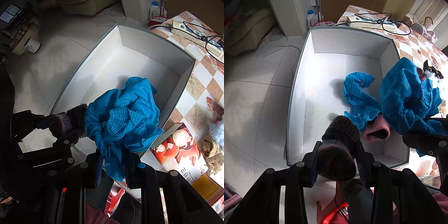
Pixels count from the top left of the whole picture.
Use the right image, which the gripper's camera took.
For the log: distance between the white open box seen at column 347, row 43 and the crumpled blue shoe cover seen at column 406, row 96 in centimeters? Digits only. -> 23.5
For the log: distance between the pink knit sock seen at column 377, row 130 and the dark knit sock seen at column 340, row 137 in centimeters? Digits only. -> 11.8
For the log: distance between pixel column 314, row 69 and pixel column 287, row 66 in centimeters? Digits only. -> 80.0
